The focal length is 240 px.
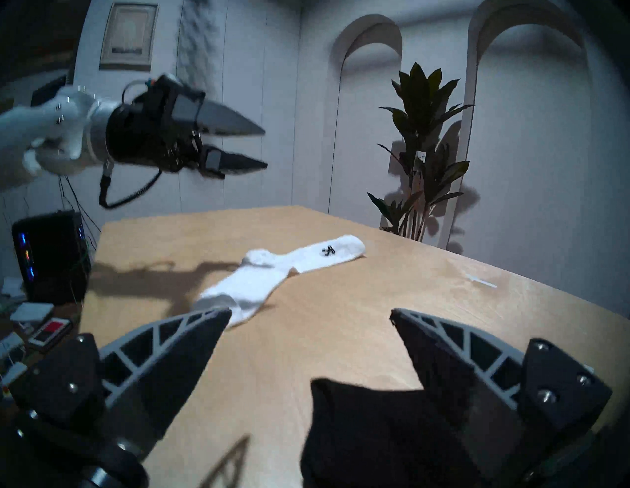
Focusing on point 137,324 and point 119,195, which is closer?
point 137,324

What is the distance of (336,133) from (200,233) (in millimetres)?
2208

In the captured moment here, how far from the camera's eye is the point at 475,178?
152.9cm

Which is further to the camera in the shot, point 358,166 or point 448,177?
point 358,166

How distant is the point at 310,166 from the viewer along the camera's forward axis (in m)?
2.464

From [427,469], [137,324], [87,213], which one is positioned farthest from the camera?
[87,213]

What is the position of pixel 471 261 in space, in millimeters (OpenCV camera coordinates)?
(306, 33, 449)

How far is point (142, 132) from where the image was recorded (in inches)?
8.57

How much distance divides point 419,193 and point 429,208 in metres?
0.232

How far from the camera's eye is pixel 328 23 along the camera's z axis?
1949mm

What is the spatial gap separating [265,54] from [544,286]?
266.8cm

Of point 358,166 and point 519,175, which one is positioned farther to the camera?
point 358,166

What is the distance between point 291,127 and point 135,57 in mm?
1539

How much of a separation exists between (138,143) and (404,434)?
337 mm

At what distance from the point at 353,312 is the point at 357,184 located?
2.112 m

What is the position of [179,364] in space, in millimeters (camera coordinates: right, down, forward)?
(-44, 40, 73)

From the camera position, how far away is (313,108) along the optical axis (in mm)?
2298

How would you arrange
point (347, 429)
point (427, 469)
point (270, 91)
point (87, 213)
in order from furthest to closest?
point (270, 91), point (87, 213), point (347, 429), point (427, 469)

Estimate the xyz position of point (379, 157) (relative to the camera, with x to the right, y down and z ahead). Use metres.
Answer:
(0.557, -0.746, 2.034)

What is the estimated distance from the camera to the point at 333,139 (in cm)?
238.2

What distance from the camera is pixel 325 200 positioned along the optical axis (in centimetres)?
255.2

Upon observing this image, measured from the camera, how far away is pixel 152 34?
4.647 ft

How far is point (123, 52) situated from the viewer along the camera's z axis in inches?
52.64
